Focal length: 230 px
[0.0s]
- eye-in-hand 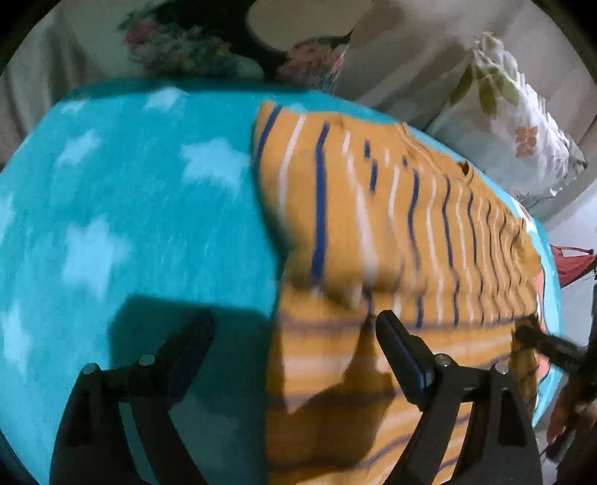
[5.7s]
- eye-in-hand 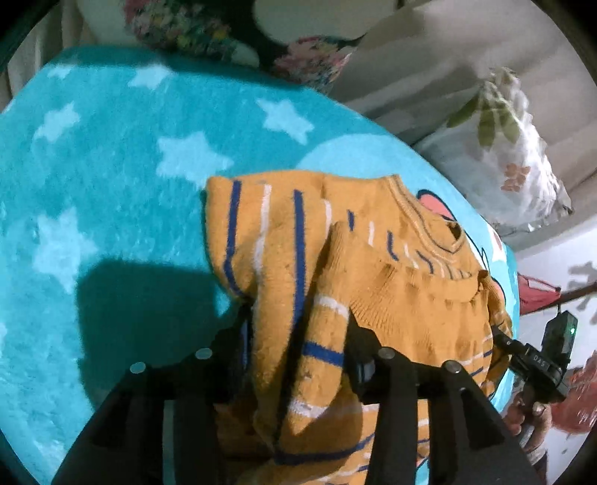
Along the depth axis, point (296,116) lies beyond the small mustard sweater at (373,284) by 41 millimeters.
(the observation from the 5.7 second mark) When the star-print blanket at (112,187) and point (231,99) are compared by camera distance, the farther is point (231,99).
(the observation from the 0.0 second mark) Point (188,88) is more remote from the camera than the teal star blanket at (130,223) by 65 millimeters.
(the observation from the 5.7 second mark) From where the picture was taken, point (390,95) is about 254 millimeters away.
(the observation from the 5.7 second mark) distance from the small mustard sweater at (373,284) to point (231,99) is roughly 193 millimeters
